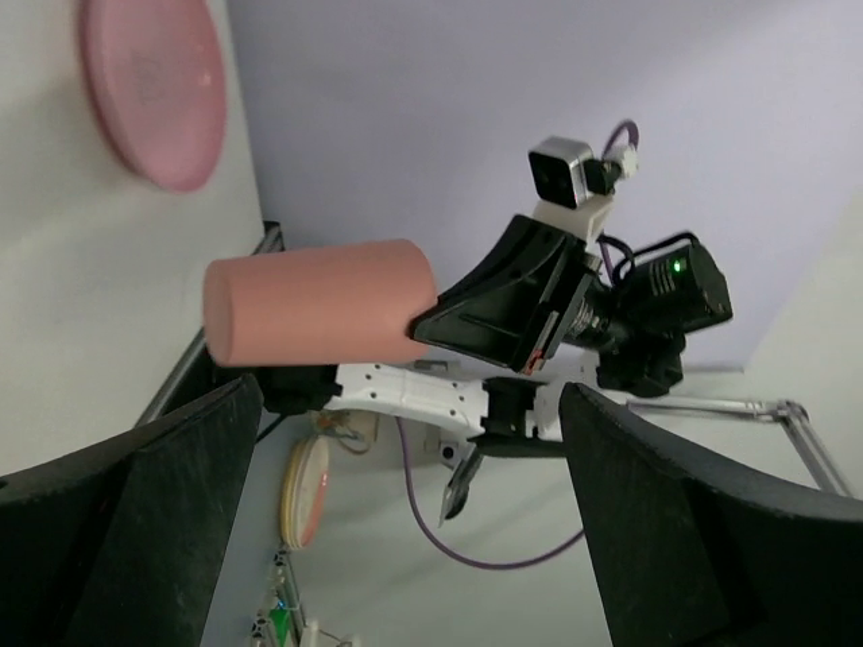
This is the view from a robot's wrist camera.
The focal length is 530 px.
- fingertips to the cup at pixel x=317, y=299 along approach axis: 12.5cm
